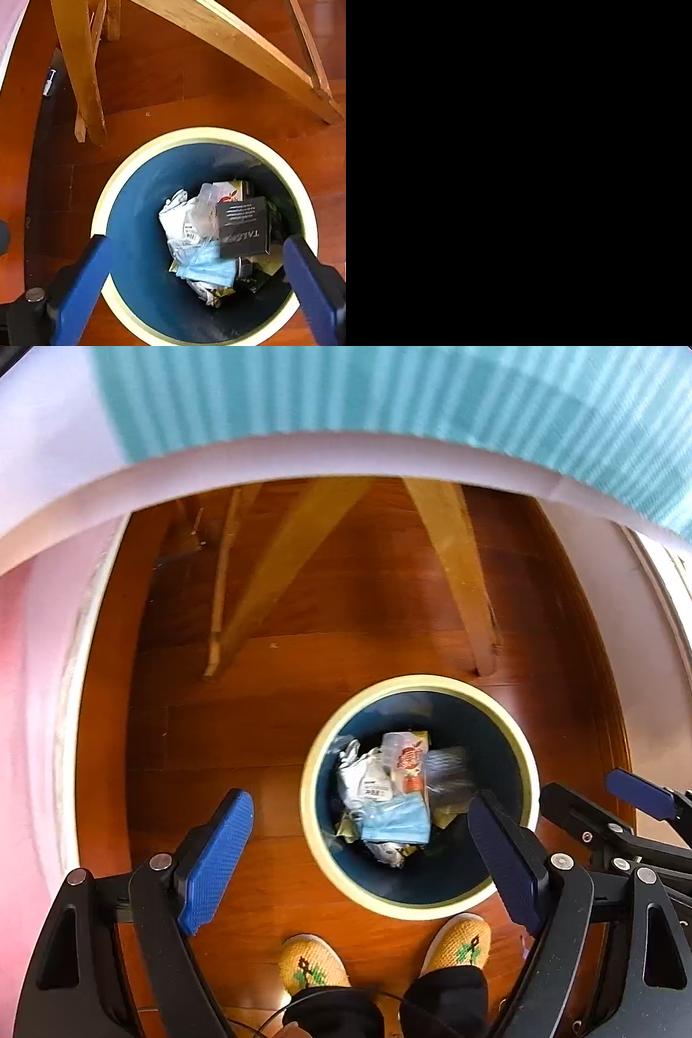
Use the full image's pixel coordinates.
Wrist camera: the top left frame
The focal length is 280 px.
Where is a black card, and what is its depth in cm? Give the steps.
Position in the image: (243, 228)
Endpoints: (217, 230), (269, 225)
Span in the image = √((269 - 217)² + (230 - 225)²) = 52 px
True span ≈ 7.4 cm
Depth = focal length × true span / span in the image = 280 × 7.4 / 52 = 39.8 cm
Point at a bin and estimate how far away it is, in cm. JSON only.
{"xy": [116, 193], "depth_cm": 29.8}
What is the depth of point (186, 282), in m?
0.435
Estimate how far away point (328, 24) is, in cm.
57.9
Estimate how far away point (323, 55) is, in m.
0.563
